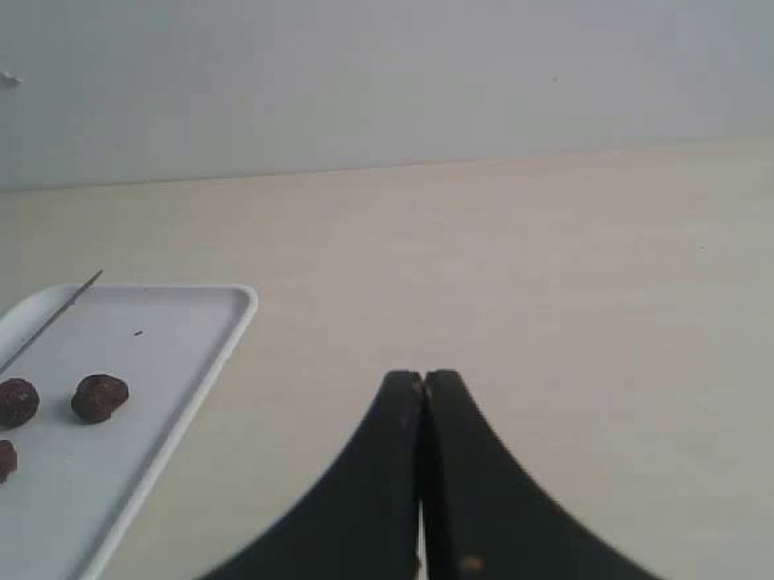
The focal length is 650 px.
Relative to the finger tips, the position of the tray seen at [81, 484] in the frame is lower.
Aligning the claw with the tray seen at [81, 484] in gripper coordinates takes 18.2 centimetres to the left and 18.0 centimetres down.
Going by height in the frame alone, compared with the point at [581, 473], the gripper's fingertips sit higher.
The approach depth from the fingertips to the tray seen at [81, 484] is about 18.9 centimetres.
